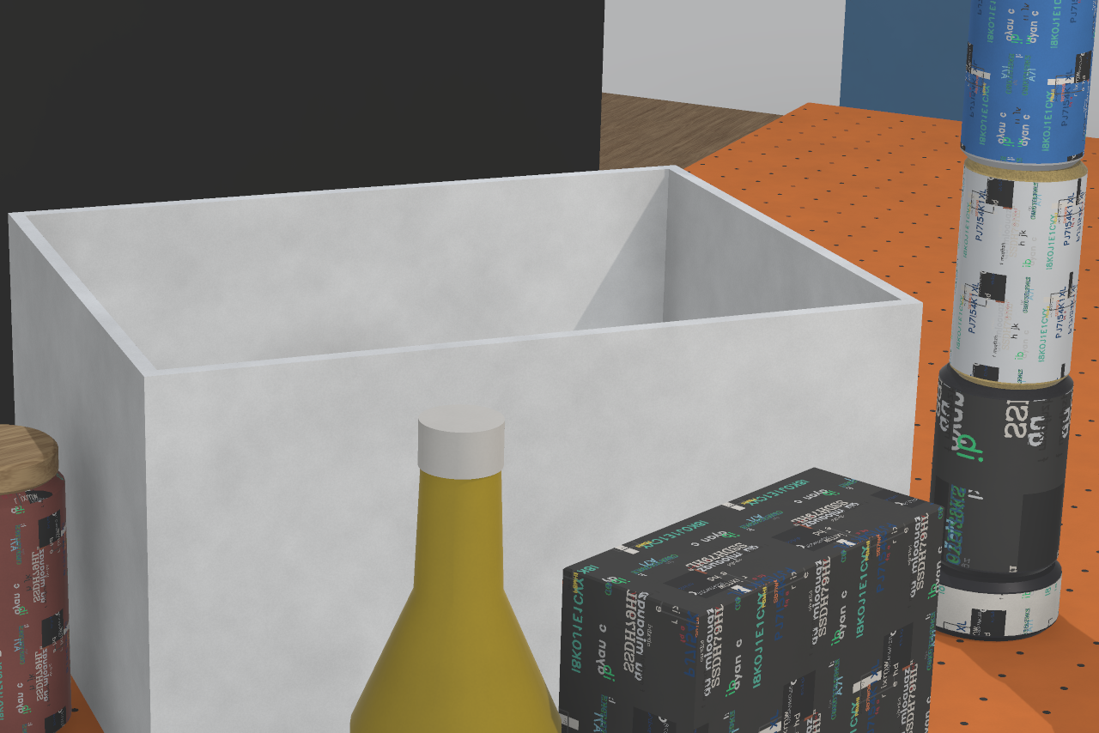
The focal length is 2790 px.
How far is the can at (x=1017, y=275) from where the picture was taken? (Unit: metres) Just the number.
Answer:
1.49
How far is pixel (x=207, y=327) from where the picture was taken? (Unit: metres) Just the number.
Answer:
1.57
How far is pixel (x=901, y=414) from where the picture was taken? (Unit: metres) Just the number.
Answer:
1.42
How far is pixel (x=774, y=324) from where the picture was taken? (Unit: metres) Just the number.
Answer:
1.37
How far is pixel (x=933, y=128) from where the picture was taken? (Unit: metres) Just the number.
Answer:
2.77
